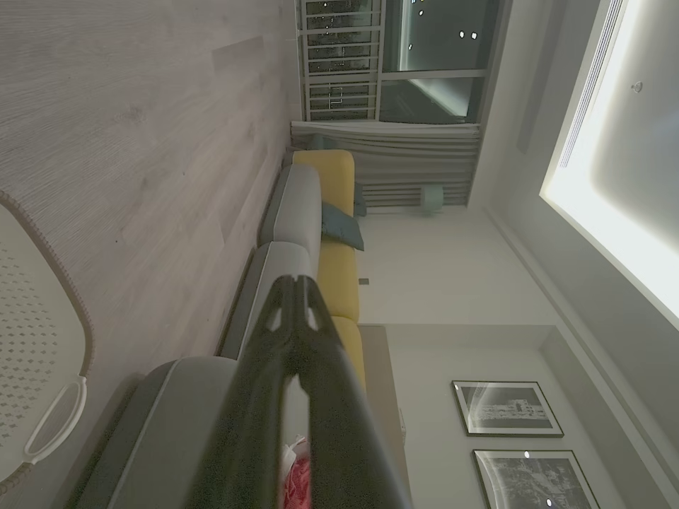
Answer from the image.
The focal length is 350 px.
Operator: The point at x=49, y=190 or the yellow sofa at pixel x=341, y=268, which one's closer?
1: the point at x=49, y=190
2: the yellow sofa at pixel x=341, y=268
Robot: 1
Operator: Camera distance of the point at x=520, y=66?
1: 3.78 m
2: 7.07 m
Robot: 1
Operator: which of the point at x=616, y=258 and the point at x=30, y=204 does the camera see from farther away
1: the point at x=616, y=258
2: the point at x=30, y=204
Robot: 1
